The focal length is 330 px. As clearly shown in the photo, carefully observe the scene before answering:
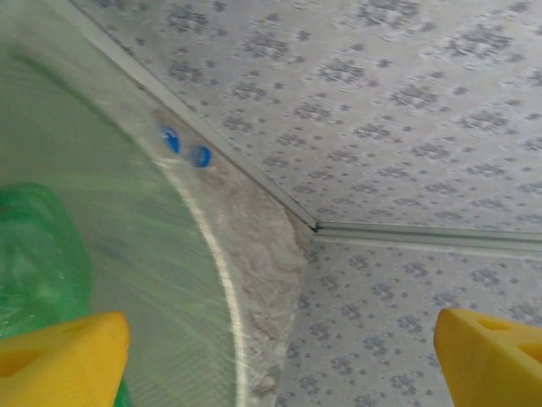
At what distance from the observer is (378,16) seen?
292 millimetres

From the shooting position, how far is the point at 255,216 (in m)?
0.614

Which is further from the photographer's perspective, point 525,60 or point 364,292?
point 364,292

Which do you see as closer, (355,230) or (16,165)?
(16,165)

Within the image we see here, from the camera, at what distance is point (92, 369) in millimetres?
78

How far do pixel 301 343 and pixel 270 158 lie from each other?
45.9 centimetres

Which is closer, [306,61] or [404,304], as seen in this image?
[306,61]

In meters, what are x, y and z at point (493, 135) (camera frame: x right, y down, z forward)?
(0.264, -0.083, 0.399)

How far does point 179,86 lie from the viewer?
1.512 feet

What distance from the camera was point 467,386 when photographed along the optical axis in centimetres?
7.8

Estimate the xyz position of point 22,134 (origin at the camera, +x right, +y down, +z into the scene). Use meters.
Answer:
(-0.079, -0.022, 0.102)

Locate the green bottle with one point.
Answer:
(38, 254)

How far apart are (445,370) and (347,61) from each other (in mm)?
326

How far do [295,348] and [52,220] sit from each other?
0.726 m

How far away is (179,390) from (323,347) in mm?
667

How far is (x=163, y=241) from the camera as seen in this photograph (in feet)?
0.457

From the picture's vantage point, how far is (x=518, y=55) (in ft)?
0.964

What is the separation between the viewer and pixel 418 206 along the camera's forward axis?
634mm
